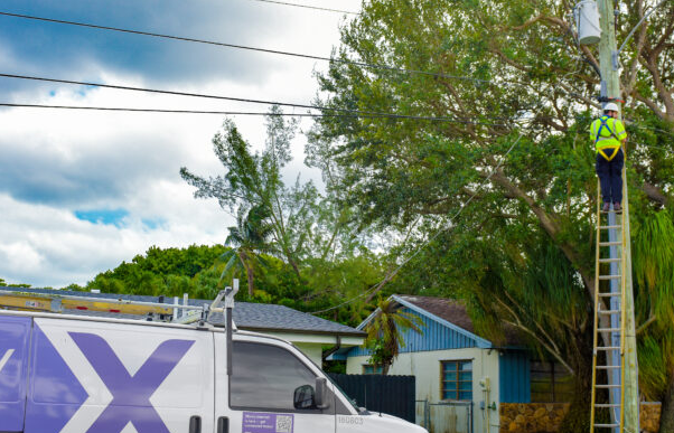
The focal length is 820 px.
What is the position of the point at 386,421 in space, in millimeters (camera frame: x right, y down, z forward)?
(464, 1915, 7575)

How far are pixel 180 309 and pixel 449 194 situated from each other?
14.8 meters

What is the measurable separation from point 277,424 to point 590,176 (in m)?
13.8

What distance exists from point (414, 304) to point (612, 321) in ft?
48.0

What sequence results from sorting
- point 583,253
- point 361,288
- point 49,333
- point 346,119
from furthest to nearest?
point 361,288 > point 346,119 > point 583,253 > point 49,333

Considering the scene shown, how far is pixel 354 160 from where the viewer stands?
24712 millimetres

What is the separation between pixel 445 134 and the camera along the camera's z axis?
23.0 metres

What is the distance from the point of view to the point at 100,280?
4909 centimetres

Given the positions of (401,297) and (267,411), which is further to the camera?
(401,297)

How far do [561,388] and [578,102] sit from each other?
8.77 meters

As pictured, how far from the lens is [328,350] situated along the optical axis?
25.5m

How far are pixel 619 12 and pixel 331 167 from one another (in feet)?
75.2

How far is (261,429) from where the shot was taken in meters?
7.00

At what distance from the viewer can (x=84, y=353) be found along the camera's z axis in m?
6.54

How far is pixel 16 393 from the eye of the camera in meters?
6.22

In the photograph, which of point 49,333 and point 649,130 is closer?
point 49,333

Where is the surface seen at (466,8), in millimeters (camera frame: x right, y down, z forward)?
(3222, -5194, 20940)

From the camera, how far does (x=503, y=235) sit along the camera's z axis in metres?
22.8

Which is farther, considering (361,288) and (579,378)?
(361,288)

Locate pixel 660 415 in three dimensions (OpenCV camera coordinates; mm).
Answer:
(9342, 5782, 23821)

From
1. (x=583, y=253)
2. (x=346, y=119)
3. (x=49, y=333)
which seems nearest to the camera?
(x=49, y=333)

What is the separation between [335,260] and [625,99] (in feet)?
77.6

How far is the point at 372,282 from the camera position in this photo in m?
38.8
